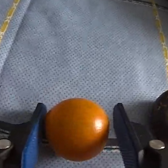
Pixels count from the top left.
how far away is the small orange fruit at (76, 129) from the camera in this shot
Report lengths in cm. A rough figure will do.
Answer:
approx. 9 centimeters
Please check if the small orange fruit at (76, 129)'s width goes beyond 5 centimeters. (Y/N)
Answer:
N
